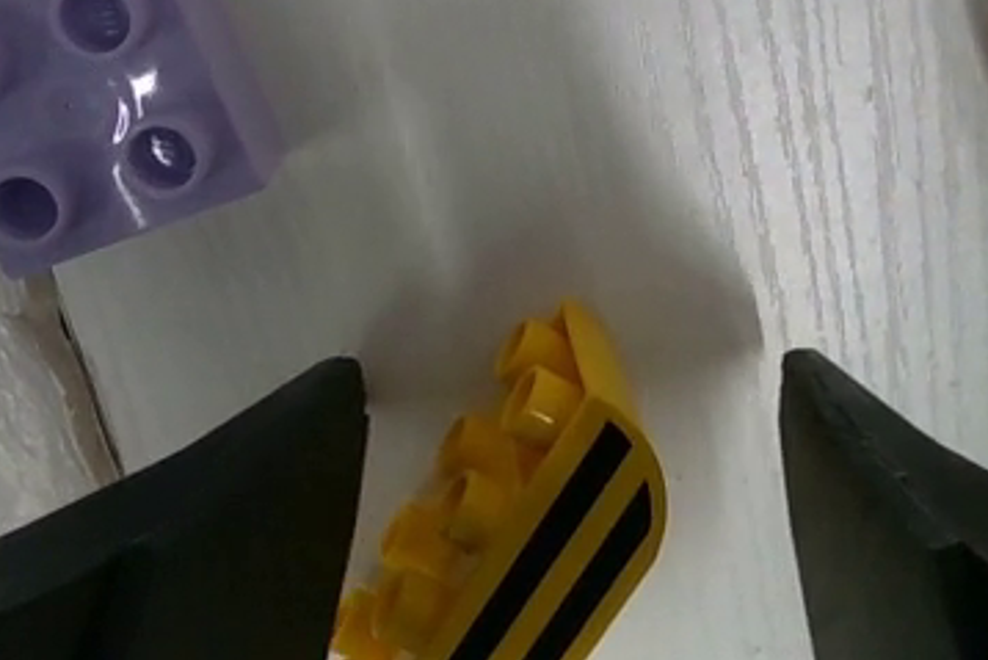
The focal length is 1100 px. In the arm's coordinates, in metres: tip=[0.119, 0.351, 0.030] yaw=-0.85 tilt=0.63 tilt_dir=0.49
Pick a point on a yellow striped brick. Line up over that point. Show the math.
Yellow striped brick: at (509, 586)
Spot straight below the gripper: (571, 378)
Error right in the image ≈ -0.011 m
Error up in the image ≈ -0.013 m
Image right, in the arm's axes = (cos(yaw), sin(yaw)) = (cos(-0.85), sin(-0.85)) = (0.660, -0.751)
Image up, in the arm's axes = (-sin(yaw), cos(yaw)) = (0.751, 0.660)
Move = error right * image right + error up * image up = -0.011 * (0.660, -0.751) + (-0.013) * (0.751, 0.660) = (-0.017, 0.000) m
Goal = tip + move = (0.119, 0.351) + (-0.017, 0.000) = (0.102, 0.351) m
Distance to move = sqrt((-0.017)^2 + 0.000^2) = 0.017 m
Already lined up (within 0.02 m)? 0.017 < 0.02, so yes
